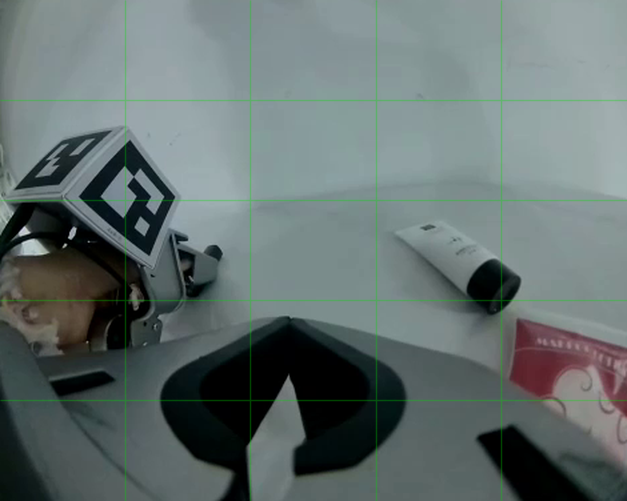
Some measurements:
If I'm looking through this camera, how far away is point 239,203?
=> 36.2 cm
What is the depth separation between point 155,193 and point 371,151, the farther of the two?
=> 17.2 cm
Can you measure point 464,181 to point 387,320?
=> 24.8 cm
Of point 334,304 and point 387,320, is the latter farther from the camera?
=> nope
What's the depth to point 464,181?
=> 25.0 cm
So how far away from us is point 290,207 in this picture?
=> 32.3 cm
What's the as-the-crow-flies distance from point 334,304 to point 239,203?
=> 28.6 cm
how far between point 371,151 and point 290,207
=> 15.5 cm
